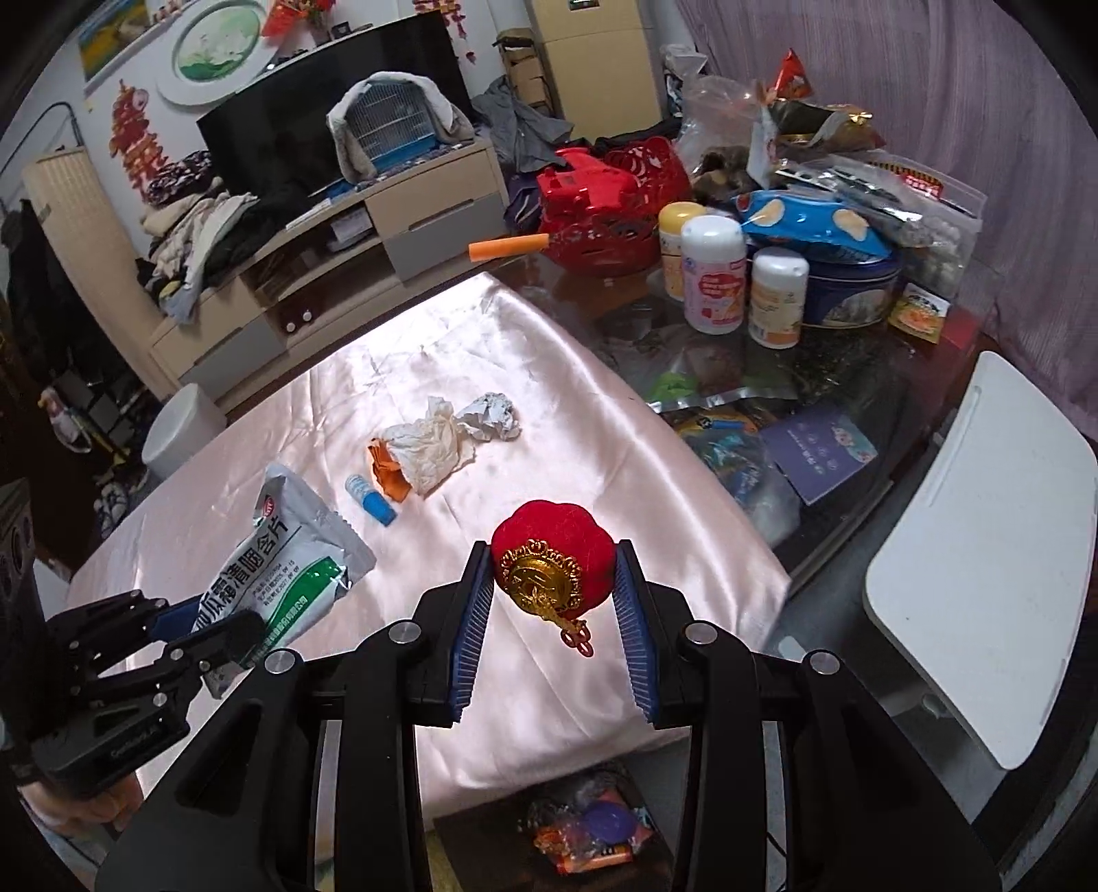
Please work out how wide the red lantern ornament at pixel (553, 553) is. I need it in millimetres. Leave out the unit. 37
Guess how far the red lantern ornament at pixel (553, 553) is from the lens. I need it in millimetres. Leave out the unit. 109
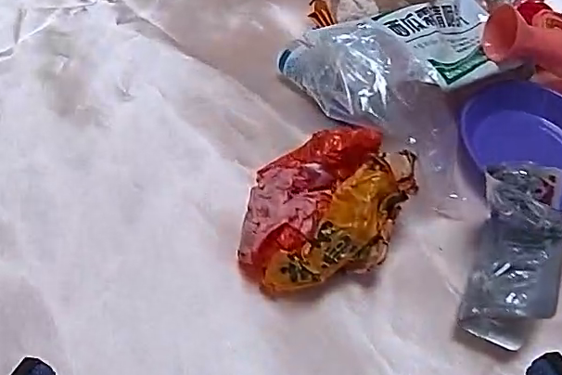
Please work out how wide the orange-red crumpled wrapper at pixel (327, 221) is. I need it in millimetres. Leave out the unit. 55
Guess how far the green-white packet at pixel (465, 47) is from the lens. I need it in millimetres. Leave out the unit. 258
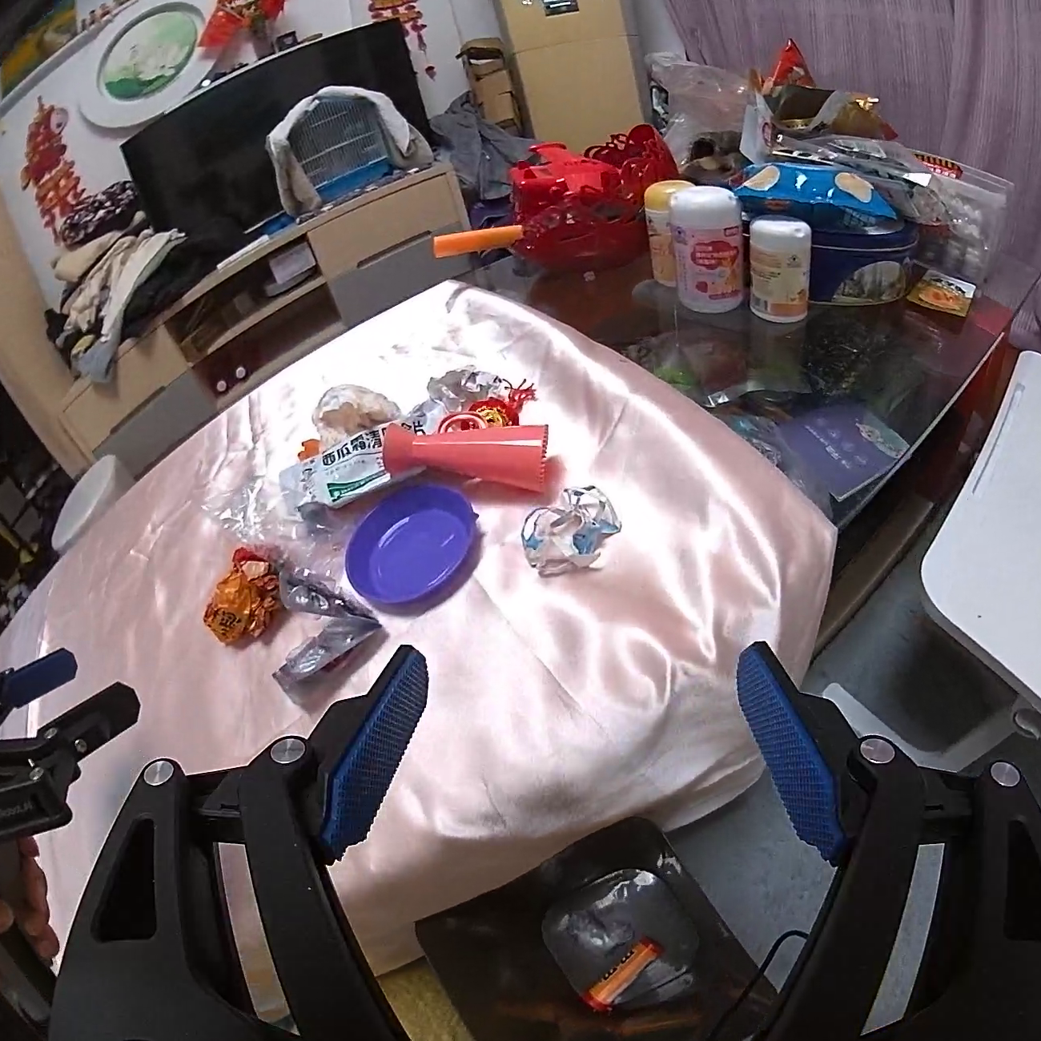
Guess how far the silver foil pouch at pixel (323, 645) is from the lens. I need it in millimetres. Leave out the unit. 214
